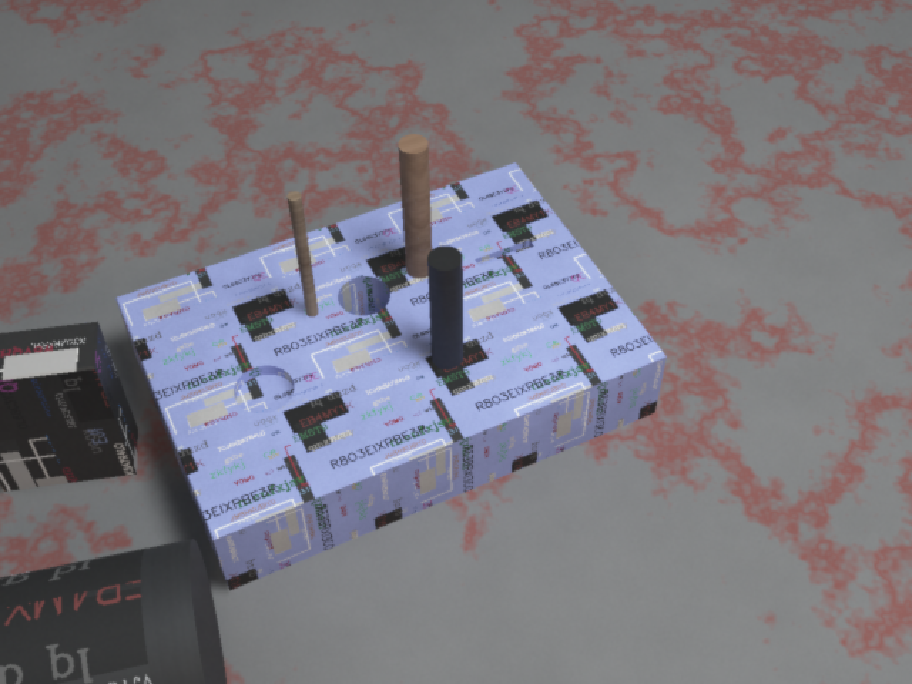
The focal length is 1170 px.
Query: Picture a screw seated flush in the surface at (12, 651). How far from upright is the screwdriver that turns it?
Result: 11°
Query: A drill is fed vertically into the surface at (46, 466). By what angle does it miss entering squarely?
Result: 90°
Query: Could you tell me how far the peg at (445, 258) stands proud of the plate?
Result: 5.5 cm
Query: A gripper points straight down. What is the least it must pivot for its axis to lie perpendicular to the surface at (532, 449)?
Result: 90°
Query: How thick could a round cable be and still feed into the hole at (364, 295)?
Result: 2.1 cm
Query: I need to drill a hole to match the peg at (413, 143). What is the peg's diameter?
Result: 1.1 cm
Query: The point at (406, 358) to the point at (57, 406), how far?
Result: 12.9 cm
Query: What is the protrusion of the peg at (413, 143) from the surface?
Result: 6.7 cm
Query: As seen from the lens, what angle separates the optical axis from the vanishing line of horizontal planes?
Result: 50°
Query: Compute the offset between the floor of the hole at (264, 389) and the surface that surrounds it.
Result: 0.5 cm
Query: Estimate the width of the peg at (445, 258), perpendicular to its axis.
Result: 1.2 cm
